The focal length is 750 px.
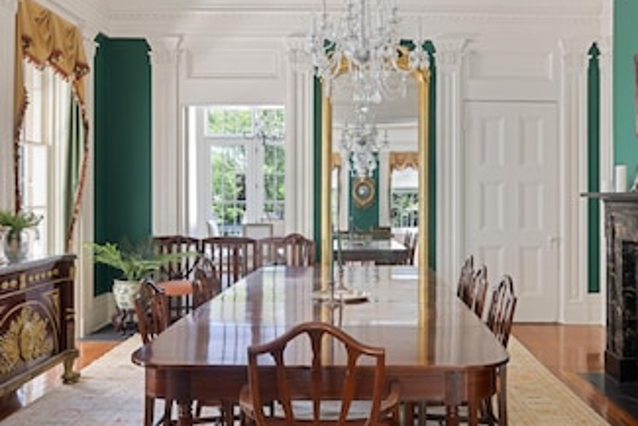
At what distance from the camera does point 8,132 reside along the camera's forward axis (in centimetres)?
527

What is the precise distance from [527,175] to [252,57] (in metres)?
2.92

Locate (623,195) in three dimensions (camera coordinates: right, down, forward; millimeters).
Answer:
(1917, -111, 4635)

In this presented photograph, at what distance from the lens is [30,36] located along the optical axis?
18.0 feet

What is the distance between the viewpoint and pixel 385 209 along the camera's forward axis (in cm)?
723

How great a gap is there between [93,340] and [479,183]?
3825 mm

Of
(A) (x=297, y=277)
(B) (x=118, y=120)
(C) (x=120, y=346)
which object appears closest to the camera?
(A) (x=297, y=277)

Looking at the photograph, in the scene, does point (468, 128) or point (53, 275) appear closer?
point (53, 275)

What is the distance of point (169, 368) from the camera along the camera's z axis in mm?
2525

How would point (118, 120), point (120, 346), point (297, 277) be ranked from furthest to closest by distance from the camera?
1. point (118, 120)
2. point (120, 346)
3. point (297, 277)

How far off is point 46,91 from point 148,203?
1612 mm

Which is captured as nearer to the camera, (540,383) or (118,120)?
(540,383)

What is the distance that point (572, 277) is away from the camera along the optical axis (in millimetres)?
7191

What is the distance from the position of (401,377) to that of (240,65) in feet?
17.6

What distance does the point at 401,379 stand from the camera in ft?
8.25

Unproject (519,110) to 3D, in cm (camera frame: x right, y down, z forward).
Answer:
(196, -100, 725)

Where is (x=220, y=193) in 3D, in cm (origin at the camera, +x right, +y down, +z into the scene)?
(-104, -21, 812)

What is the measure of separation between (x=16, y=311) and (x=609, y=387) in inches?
146

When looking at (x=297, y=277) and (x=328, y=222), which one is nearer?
(x=297, y=277)

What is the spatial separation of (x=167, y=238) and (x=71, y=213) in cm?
103

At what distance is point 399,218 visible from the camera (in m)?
7.24

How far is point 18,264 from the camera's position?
4479 mm

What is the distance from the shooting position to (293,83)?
7300mm
